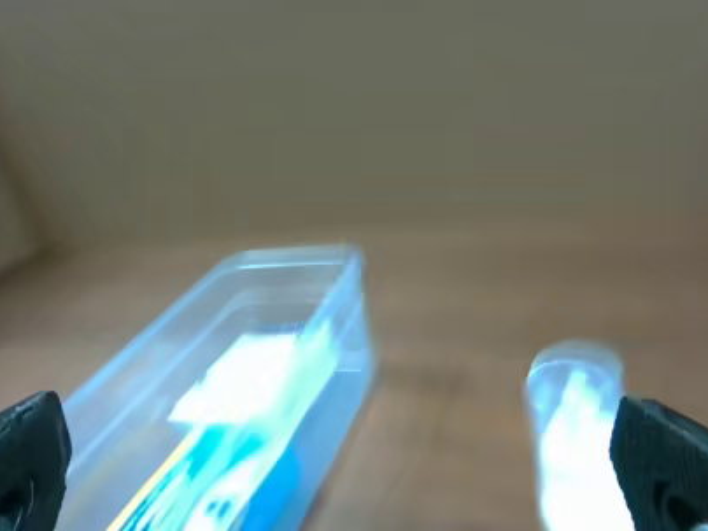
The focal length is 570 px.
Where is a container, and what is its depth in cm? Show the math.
Location: (211, 417)
Edges: (80, 389), (369, 386)
Size in pixels = √((369 − 80)² + (389 − 386)²) = 289 px
True size ≈ 19.1 cm
Depth = focal length × true size / size in pixels = 570 × 19.1 / 289 = 37.7 cm
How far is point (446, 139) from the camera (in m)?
0.614
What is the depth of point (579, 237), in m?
0.555
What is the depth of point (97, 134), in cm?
83.9
